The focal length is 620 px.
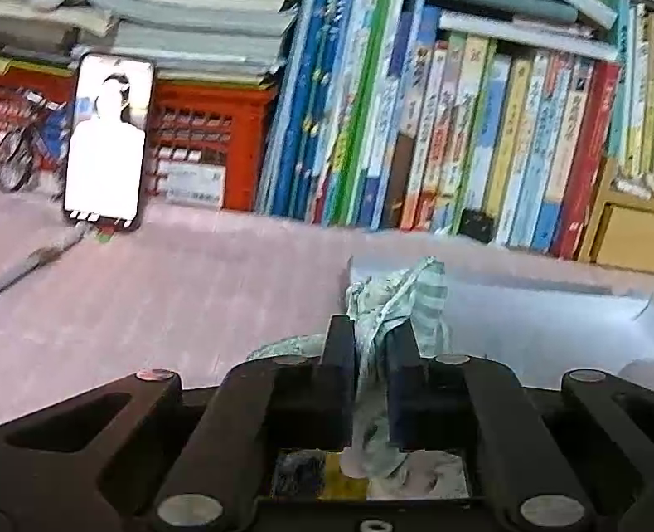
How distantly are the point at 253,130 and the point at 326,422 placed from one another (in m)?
0.532

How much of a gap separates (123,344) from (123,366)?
26mm

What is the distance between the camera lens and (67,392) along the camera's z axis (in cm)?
36.0

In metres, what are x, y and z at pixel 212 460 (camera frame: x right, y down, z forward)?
(-0.014, 0.024, 0.074)

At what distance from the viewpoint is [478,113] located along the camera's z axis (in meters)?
0.654

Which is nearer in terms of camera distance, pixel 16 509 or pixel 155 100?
pixel 16 509

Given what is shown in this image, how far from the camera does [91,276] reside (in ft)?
1.604

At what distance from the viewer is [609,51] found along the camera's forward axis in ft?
1.941

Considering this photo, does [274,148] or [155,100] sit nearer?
[155,100]

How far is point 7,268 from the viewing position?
0.468 metres

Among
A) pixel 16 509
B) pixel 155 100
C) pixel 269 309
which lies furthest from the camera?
pixel 155 100

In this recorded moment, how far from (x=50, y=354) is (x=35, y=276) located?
0.347 feet

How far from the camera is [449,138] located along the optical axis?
0.661 meters

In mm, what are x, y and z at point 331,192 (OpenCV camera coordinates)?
(5, -79, 669)

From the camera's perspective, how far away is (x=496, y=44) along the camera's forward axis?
0.614 m

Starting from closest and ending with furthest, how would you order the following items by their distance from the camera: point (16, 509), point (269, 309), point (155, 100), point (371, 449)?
point (16, 509) < point (371, 449) < point (269, 309) < point (155, 100)

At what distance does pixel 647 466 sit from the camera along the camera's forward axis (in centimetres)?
6.6

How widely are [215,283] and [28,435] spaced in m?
0.440

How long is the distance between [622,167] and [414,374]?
2.246ft

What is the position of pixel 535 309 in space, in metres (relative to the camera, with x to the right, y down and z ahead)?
(0.186, 0.043, 0.537)

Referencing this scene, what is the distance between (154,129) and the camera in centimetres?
60.6

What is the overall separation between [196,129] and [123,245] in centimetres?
14.3

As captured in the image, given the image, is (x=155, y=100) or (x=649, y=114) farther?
(x=649, y=114)
